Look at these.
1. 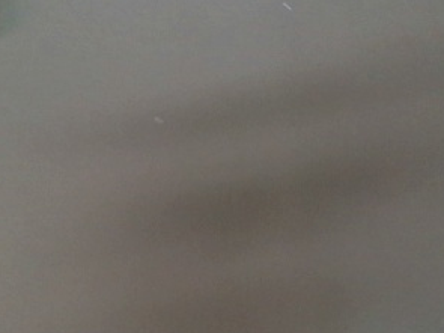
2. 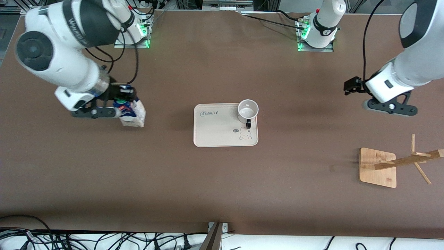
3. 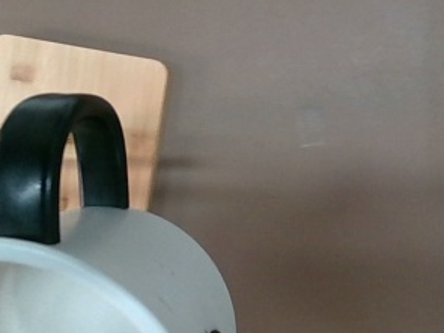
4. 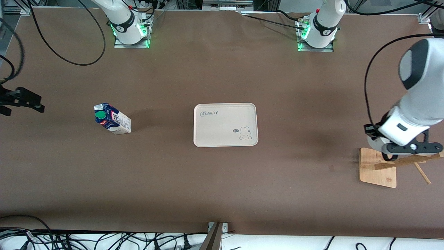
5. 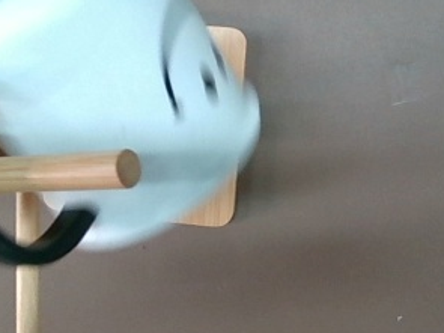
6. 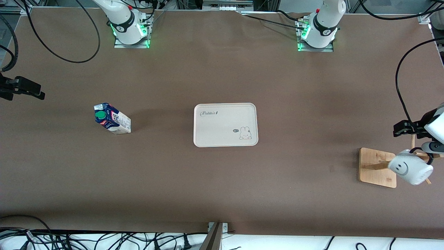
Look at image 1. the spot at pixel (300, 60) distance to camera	19.4 inches.
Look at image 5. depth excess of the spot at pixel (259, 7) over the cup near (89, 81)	10.8 inches.
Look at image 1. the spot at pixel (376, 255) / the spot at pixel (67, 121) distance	12.1 inches.
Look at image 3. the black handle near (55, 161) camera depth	5.5 inches.
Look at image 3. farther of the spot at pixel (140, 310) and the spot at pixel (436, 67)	The spot at pixel (436, 67).
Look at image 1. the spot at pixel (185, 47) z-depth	19.4 inches.
